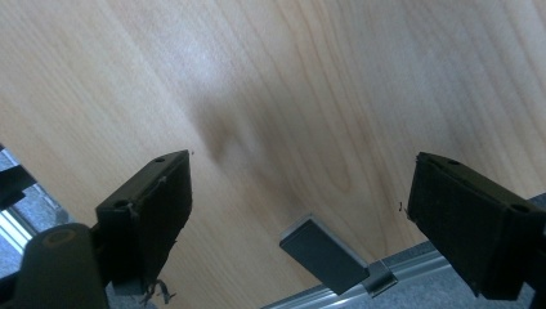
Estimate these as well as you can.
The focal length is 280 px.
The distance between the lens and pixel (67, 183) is 12.8 centimetres.
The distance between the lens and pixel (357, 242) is 13.6 centimetres.
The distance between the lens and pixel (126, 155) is 12.2 centimetres.
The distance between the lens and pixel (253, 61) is 10.7 centimetres.
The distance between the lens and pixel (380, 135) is 11.6 centimetres.
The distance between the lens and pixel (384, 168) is 12.1 centimetres.
